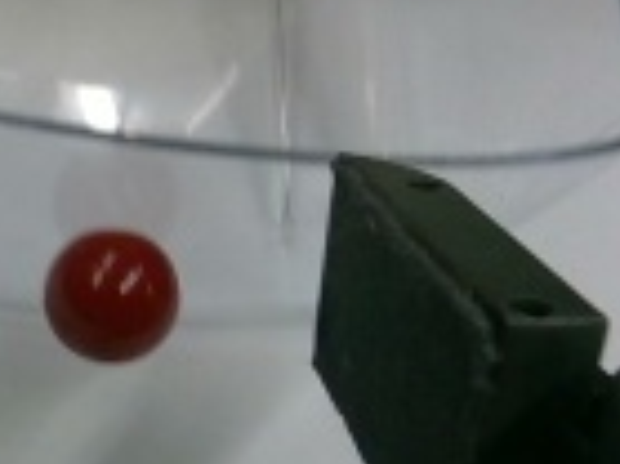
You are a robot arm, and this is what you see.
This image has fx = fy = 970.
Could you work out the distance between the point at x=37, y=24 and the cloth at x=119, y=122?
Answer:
I can't find the cloth in this picture.
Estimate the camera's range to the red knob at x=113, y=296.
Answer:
101 millimetres
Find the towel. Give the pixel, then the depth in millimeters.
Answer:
I can't find the towel in this picture.
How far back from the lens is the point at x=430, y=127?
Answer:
224 millimetres
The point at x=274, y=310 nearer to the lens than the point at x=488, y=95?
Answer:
yes
